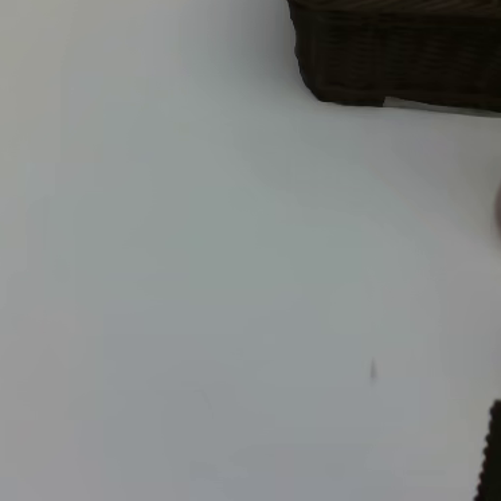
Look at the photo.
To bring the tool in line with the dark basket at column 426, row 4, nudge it right.
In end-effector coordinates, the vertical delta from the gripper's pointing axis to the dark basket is 15mm up.
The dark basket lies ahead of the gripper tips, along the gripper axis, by 357mm.
